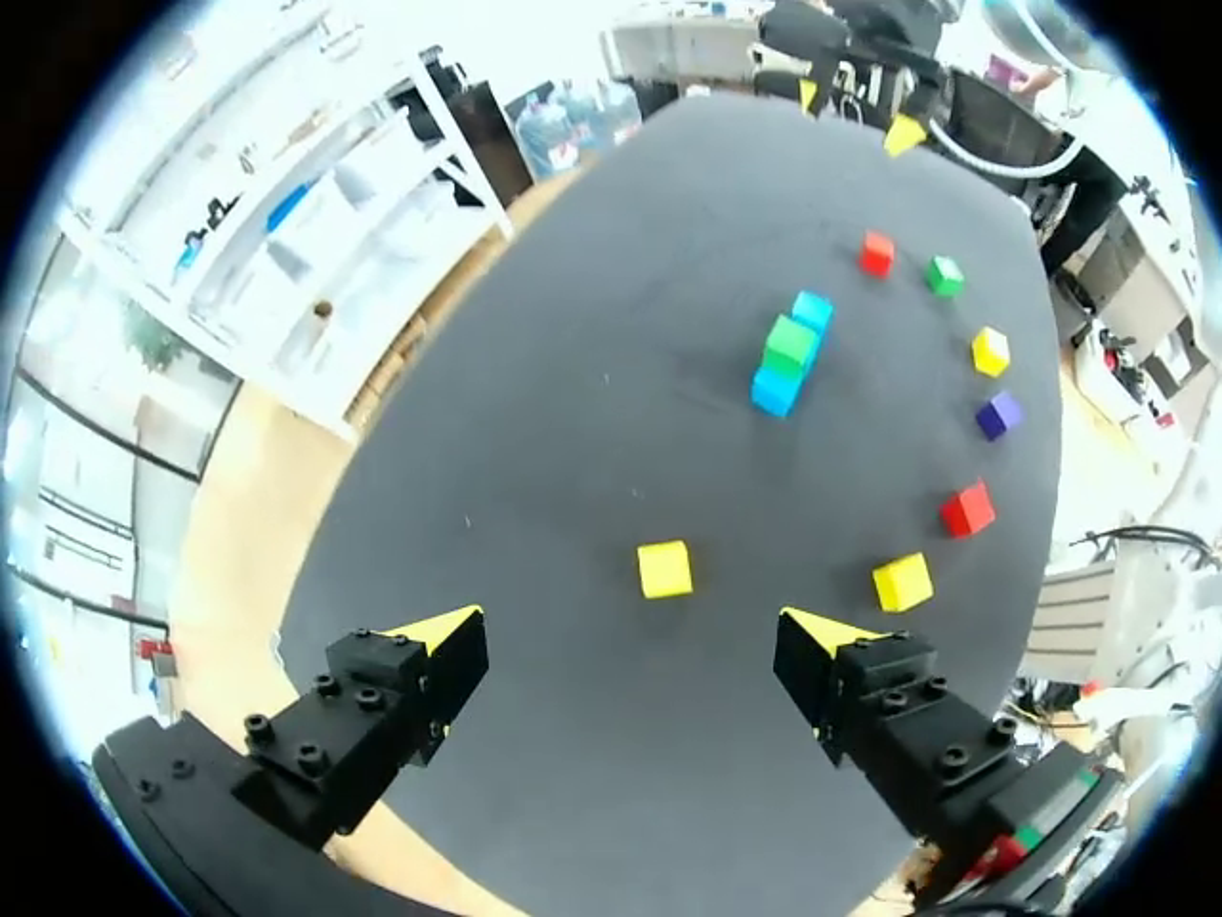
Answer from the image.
please estimate depth for the loose yellow cube
A rough figure will do. Reply in plain English.
Roughly 25 cm.

What gripper opening do I need for the loose yellow cube? A rough figure will do. Reply in plain English.
It's about 3 cm across.

